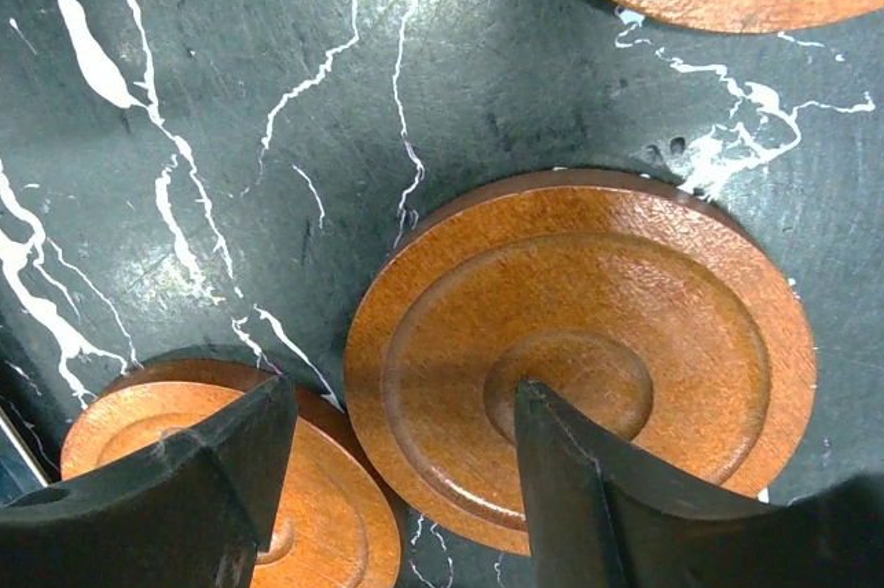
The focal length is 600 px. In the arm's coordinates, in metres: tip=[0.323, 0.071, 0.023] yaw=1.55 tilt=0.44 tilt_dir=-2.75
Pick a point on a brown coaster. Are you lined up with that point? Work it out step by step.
Brown coaster: pixel (578, 279)
Spot straight below the gripper: (400, 390)
Offset right in the picture ≈ 0.040 m
Offset up in the picture ≈ 0.033 m
Picture right, in the arm's axes = (cos(yaw), sin(yaw)) = (cos(1.55), sin(1.55)) = (0.021, 1.000)
Picture up, in the arm's axes = (-sin(yaw), cos(yaw)) = (-1.000, 0.021)
Move = offset right × picture right + offset up × picture up = 0.040 × (0.021, 1.000) + 0.033 × (-1.000, 0.021) = (-0.032, 0.041) m
New position = tip + move = (0.323, 0.071) + (-0.032, 0.041) = (0.291, 0.112) m
Length of the move = √((-0.032)² + 0.041²) = 0.052 m
Lined up (within 0.02 m)? 0.052 ≥ 0.02, so no
